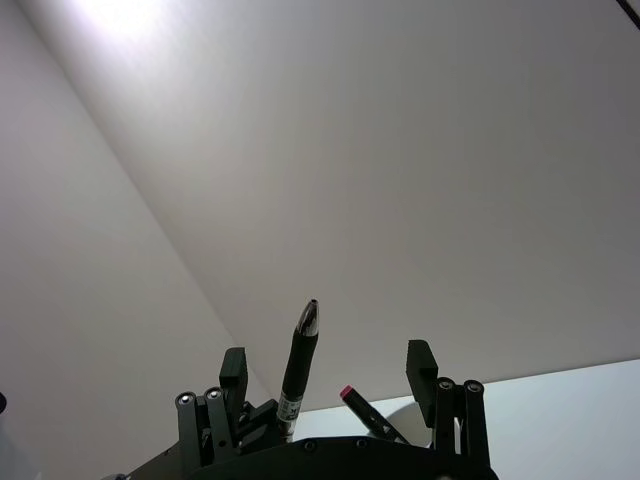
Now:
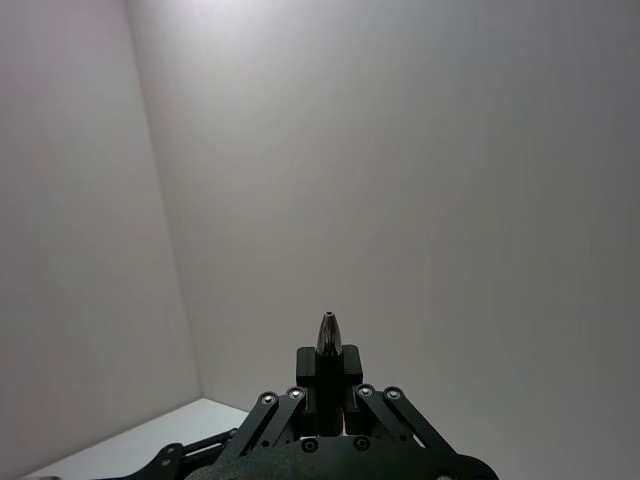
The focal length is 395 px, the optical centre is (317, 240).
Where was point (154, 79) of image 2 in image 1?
[123, 144]
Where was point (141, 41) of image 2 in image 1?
[100, 117]
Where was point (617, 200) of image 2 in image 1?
[549, 22]
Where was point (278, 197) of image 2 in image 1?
[264, 191]
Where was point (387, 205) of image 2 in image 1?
[355, 145]
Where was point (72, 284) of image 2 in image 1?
[122, 353]
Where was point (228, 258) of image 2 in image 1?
[248, 271]
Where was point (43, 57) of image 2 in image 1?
[23, 165]
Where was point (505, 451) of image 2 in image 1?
[565, 324]
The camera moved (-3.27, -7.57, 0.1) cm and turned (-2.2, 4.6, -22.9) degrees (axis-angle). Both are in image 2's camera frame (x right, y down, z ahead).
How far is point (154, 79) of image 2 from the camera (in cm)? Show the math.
Same point in image 1: (123, 144)
Lens distortion: small
Corrected for the turn = (123, 144) rotated by (2.2, -4.6, 22.9) degrees = (139, 46)
Shift in y = 46 - 79 = -33 px
Pixels from centre = 46 - 240 = -194 px
Depth = (focal length · move down - pixels from centre · move ahead) / shift = (395 · (-7.57) - (-194) · 0.1) / (-33) = (-2990.15 - (-19.4)) / (-33) = -2970.75 / (-33) = 90.0 cm
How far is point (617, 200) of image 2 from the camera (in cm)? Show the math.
Same point in image 1: (549, 22)
Lens distortion: small
Corrected for the turn = (549, 22) rotated by (2.2, -4.6, 22.9) degrees = (578, 113)
Shift in y = 113 - 200 = -87 px
Pixels from centre = 113 - 240 = -127 px
Depth = (focal length · move down - pixels from centre · move ahead) / shift = (395 · (-7.57) - (-127) · 0.1) / (-87) = (-2990.15 - (-12.7)) / (-87) = -2977.45 / (-87) = 34.2 cm
